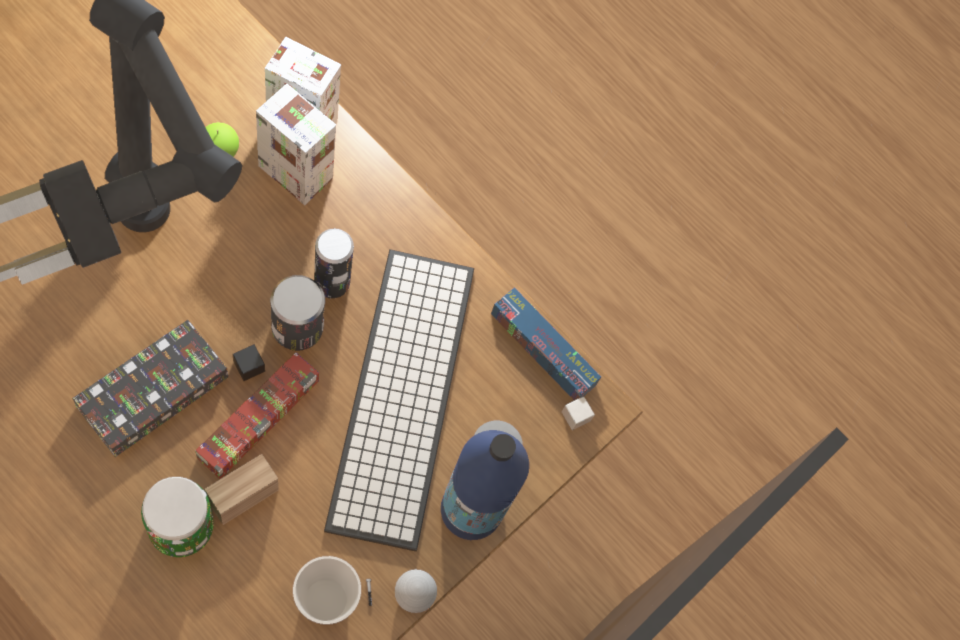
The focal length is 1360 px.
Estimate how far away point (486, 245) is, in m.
2.902
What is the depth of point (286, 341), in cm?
192.2
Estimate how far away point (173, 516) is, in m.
1.737
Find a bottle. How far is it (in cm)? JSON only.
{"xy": [484, 484], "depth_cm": 165.6}
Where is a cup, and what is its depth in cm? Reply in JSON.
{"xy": [327, 590], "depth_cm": 182.9}
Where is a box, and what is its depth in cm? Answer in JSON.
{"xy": [257, 415], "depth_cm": 187.0}
